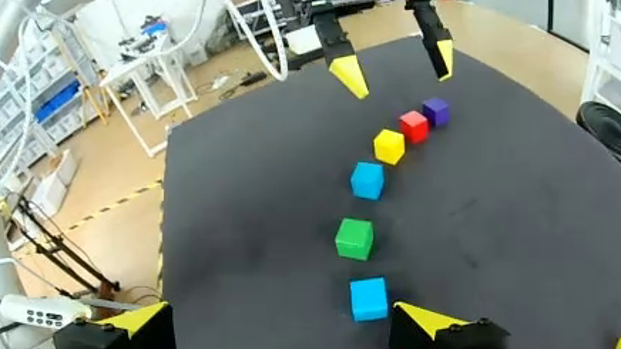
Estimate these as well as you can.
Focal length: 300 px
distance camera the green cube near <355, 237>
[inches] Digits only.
11.4
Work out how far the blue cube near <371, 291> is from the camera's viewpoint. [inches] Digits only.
9.8
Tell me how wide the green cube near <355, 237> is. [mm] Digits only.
36
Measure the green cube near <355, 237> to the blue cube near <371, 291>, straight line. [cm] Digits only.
6.1
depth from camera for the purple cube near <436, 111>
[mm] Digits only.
385
